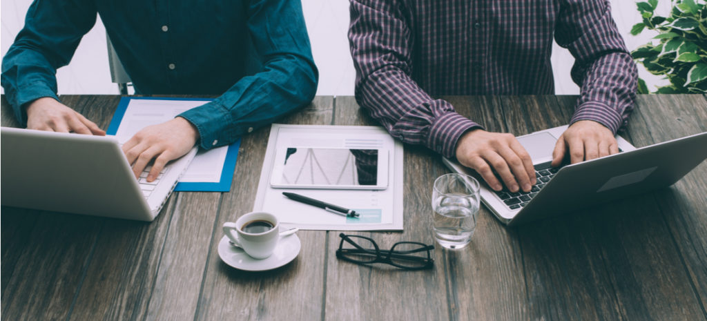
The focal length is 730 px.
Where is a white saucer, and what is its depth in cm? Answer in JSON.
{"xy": [263, 264], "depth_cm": 106.3}
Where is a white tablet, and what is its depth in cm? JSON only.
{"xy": [329, 168], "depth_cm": 126.1}
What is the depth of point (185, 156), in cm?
128.9
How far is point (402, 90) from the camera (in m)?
1.407
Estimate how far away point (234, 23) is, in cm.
160.6
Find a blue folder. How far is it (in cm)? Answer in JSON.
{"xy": [195, 184], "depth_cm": 122.9}
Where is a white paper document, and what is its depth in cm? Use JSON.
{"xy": [355, 200], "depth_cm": 119.6}
